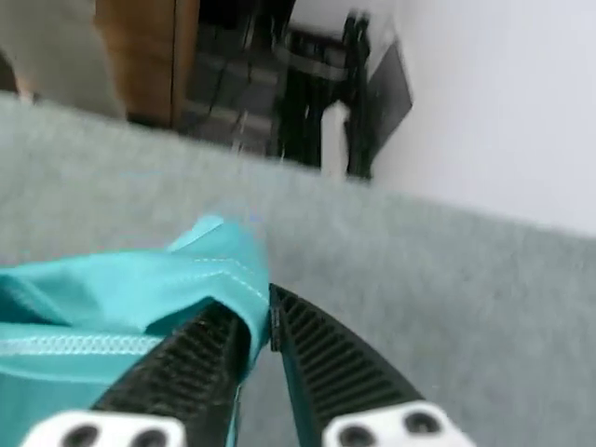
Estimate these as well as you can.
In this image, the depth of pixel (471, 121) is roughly 73 centimetres.
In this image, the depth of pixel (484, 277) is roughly 42 centimetres.
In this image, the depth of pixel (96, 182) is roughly 36 centimetres.
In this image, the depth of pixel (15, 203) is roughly 34 centimetres.
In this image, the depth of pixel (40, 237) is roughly 34 centimetres.
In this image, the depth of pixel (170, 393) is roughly 8 centimetres.
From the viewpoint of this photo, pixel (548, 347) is 39 centimetres away.
